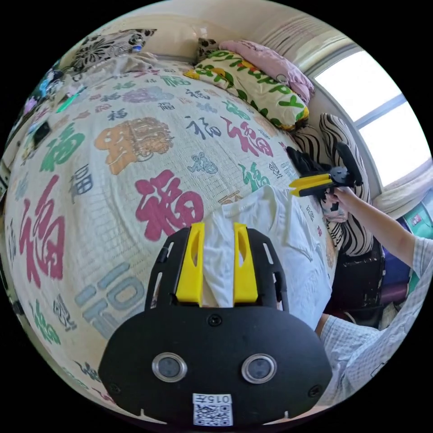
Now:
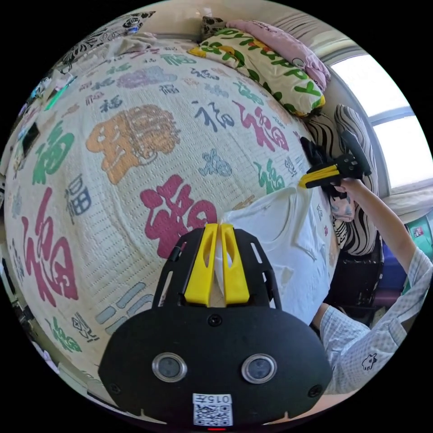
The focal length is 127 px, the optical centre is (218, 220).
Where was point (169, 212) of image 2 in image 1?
[159, 199]
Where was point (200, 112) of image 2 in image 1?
[191, 124]
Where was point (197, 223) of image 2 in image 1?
[184, 210]
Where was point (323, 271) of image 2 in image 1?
[322, 272]
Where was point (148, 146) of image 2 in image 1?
[146, 147]
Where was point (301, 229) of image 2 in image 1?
[290, 228]
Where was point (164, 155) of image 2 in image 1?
[159, 155]
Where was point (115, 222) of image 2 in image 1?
[110, 203]
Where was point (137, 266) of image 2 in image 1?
[124, 246]
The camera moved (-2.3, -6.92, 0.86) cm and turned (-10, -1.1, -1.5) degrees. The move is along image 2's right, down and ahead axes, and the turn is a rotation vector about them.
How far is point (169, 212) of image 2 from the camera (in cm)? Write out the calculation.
Match in image 1: (159, 199)
Lens distortion: too large to triangulate
Depth by eye: about 21.2 cm
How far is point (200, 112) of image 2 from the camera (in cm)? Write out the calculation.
Match in image 1: (191, 124)
Lens distortion: too large to triangulate
Depth by eye: about 26.2 cm
